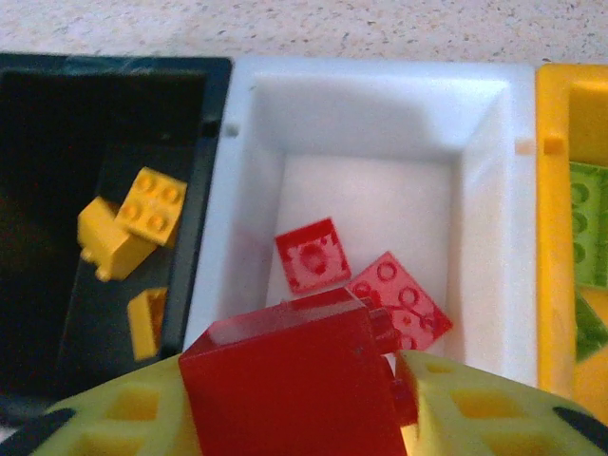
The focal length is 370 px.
**Which item is farther from the fingertips of the robot's gripper, the black bin at (115, 65) or the white bin at (380, 80)?
(A) the white bin (B) the black bin**
(B)

**Looking at this image, which object is closer to the gripper's fingertips: the red brick at (286, 381) or the yellow bin at (553, 190)?
(A) the red brick (B) the yellow bin**
(A)

